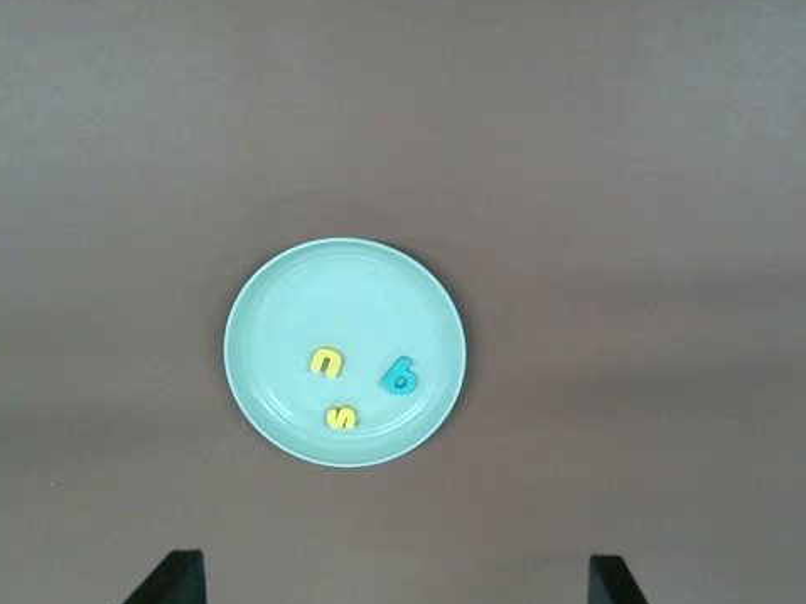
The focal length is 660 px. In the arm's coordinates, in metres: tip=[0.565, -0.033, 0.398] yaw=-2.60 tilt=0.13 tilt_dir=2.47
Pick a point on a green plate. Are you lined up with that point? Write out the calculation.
Green plate: pixel (289, 319)
Going straight down, the gripper lands at: (406, 292)
Gap right in the picture ≈ -0.099 m
Gap up in the picture ≈ -0.021 m
Picture right, in the arm's axes = (cos(yaw), sin(yaw)) = (cos(-2.60), sin(-2.60)) = (-0.857, -0.516)
Picture up, in the arm's axes = (-sin(yaw), cos(yaw)) = (0.516, -0.857)
Move = gap right × picture right + gap up × picture up = -0.099 × (-0.857, -0.516) + (-0.021) × (0.516, -0.857) = (0.074, 0.069) m
New position = tip + move = (0.565, -0.033) + (0.074, 0.069) = (0.639, 0.036) m
Length of the move = √(0.074² + 0.069²) = 0.101 m
Lined up (within 0.02 m)? 0.101 ≥ 0.02, so no
